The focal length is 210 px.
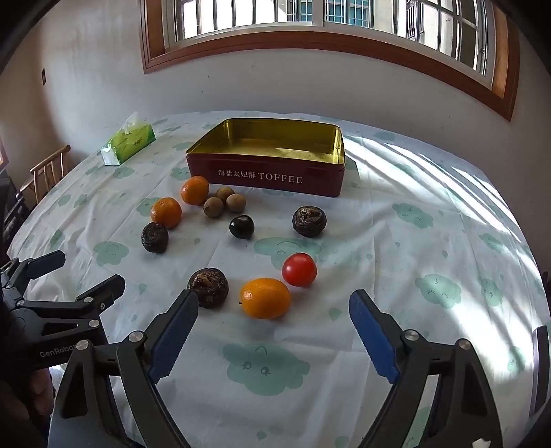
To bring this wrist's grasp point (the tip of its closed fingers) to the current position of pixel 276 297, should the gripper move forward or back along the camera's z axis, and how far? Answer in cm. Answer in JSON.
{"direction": "forward", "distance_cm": 2.8}

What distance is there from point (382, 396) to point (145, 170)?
19.68 inches

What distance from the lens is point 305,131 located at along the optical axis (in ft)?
1.229

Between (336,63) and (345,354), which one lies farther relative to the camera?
(336,63)

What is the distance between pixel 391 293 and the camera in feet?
0.601

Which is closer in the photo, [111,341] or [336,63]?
[111,341]

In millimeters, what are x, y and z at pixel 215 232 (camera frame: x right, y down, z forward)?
(-69, -1, 242)

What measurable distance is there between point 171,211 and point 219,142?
0.731ft

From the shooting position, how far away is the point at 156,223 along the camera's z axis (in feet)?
0.760

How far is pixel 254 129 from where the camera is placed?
39.7 cm

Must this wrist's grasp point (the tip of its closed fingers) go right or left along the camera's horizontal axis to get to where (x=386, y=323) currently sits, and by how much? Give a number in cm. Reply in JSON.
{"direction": "right", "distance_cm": 4.6}

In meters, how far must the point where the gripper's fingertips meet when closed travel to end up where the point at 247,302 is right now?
0.041

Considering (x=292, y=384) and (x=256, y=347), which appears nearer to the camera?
(x=292, y=384)

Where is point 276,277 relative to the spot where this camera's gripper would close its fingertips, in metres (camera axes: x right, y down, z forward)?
(0.001, 0.006, 0.072)

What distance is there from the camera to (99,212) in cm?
27.9

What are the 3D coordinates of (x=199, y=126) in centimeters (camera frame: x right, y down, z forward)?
(-21.1, -30.0, 51.5)

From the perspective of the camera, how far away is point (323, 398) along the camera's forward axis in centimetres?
12.4

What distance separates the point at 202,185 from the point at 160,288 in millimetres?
140

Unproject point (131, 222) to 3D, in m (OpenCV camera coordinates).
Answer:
(-0.208, -0.016, 0.258)

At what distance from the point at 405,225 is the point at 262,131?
318 mm

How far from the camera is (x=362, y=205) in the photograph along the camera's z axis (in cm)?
27.2

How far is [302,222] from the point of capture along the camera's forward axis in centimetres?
22.6

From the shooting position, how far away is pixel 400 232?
9.39 inches

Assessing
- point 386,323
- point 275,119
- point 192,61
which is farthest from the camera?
point 192,61

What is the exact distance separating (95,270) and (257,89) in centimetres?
73.2

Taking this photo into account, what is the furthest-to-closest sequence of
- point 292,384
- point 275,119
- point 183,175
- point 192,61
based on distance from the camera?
point 192,61
point 275,119
point 183,175
point 292,384

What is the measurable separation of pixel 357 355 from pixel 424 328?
7.7 centimetres
